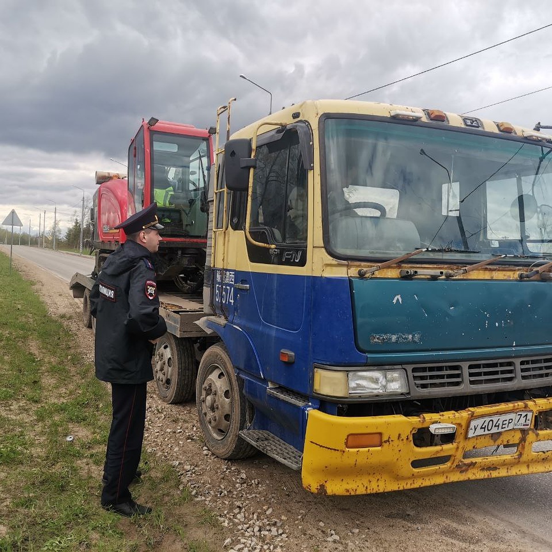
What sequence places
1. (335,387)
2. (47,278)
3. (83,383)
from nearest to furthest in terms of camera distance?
(335,387) < (83,383) < (47,278)

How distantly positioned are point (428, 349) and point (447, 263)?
0.57m

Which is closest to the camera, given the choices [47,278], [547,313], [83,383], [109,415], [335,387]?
[335,387]

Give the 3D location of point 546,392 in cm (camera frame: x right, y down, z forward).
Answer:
(198, 85, 361)

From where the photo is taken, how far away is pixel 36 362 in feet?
23.0

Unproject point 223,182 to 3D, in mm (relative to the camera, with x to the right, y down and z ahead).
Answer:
(-476, -854, 4520)

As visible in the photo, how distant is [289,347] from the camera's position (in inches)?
126

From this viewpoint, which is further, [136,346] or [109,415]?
[109,415]

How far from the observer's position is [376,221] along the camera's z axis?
10.1 feet

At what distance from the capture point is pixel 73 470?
3.86 m

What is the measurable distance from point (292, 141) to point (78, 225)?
7427 cm

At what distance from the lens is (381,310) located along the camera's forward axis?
9.47ft

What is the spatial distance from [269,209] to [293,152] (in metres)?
0.45

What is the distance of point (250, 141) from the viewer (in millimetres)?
3557

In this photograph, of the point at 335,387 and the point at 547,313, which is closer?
the point at 335,387

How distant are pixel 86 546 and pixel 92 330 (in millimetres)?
7596

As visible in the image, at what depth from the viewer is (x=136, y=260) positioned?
3344 millimetres

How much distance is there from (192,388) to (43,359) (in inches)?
119

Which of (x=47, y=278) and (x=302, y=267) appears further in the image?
(x=47, y=278)

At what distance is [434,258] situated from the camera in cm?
314

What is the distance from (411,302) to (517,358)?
95 centimetres

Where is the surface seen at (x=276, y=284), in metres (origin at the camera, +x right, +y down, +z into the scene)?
(0.00, 0.06, 3.41)

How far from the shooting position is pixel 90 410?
529 cm
